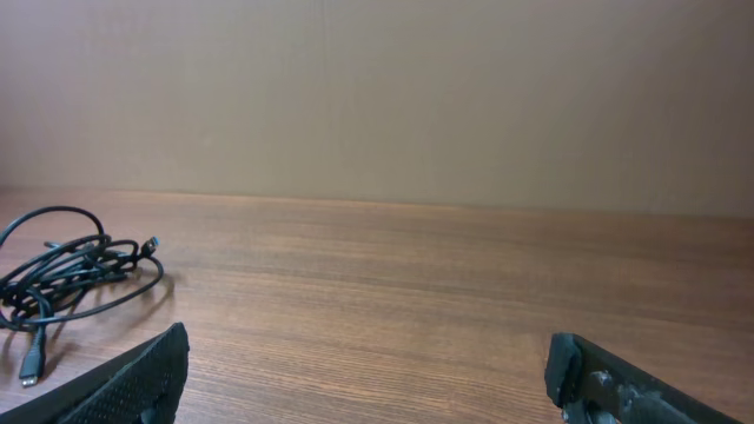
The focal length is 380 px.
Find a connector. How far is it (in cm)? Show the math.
Position in the image: (32, 366)
Endpoints: (27, 386), (44, 327)
Span in the image = √((44 − 27)² + (386 − 327)²) = 61 px
Physical span ≈ 5.3 cm
Depth = focal length × physical span / span in the image = 380 × 5.3 / 61 = 33.0 cm
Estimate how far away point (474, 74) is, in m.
0.543
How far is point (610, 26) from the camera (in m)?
0.485
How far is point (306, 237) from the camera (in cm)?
54.4
